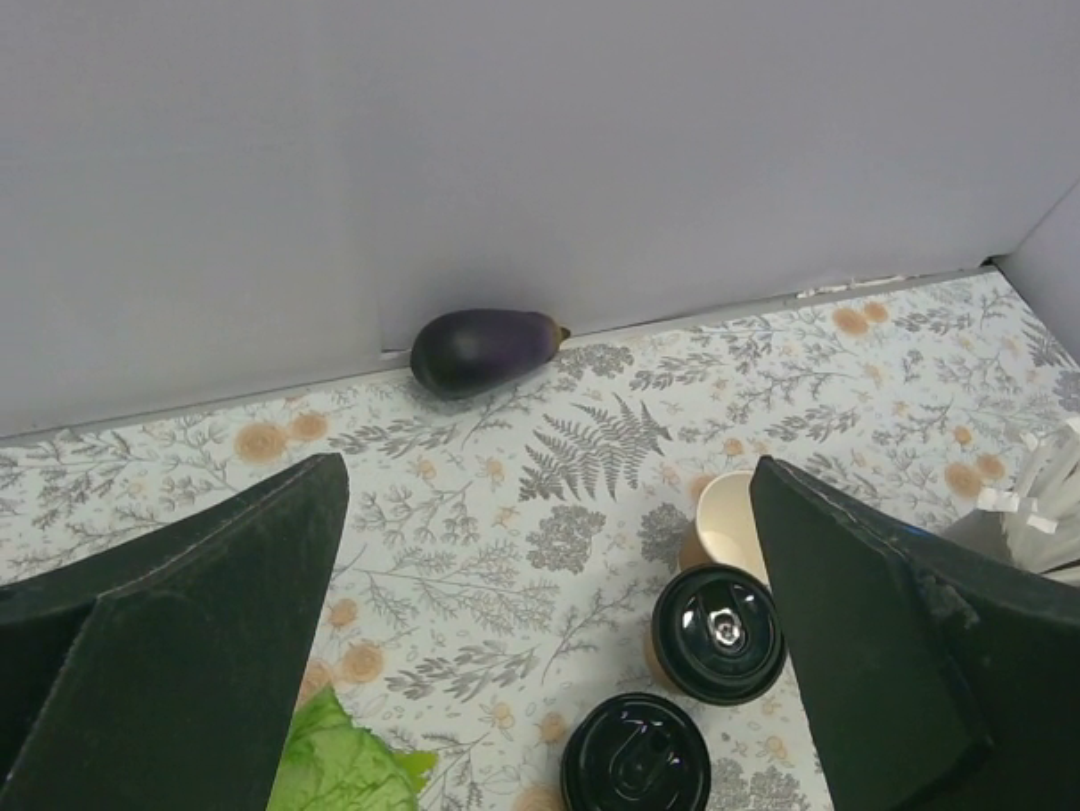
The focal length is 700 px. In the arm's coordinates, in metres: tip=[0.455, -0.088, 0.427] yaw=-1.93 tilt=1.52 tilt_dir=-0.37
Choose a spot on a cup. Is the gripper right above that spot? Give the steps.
Cup: pixel (722, 535)
Where the gripper would land: (452, 771)
Error right in the picture ≈ 0.184 m
Error up in the picture ≈ 0.152 m
Picture right, in the arm's axes = (cos(yaw), sin(yaw)) = (cos(-1.93), sin(-1.93)) = (-0.352, -0.936)
Picture up, in the arm's axes = (-sin(yaw), cos(yaw)) = (0.936, -0.352)
Move = error right × picture right + error up × picture up = 0.184 × (-0.352, -0.936) + 0.152 × (0.936, -0.352) = (0.078, -0.226) m
New position = tip + move = (0.455, -0.088) + (0.078, -0.226) = (0.533, -0.314) m
Distance to move = √(0.078² + (-0.226)²) = 0.239 m
Lined up (within 0.02 m)? 0.239 ≥ 0.02, so no
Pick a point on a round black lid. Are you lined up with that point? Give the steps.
Round black lid: pixel (635, 756)
Where the gripper would land: (452, 771)
Error right in the picture ≈ 0.116 m
Error up in the picture ≈ 0.005 m
Picture right, in the arm's axes = (cos(yaw), sin(yaw)) = (cos(-1.93), sin(-1.93)) = (-0.352, -0.936)
Picture up, in the arm's axes = (-sin(yaw), cos(yaw)) = (0.936, -0.352)
Move = error right × picture right + error up × picture up = 0.116 × (-0.352, -0.936) + 0.005 × (0.936, -0.352) = (-0.036, -0.110) m
New position = tip + move = (0.455, -0.088) + (-0.036, -0.110) = (0.419, -0.198) m
Distance to move = √((-0.036)² + (-0.110)²) = 0.116 m
Lined up (within 0.02 m)? 0.116 ≥ 0.02, so no
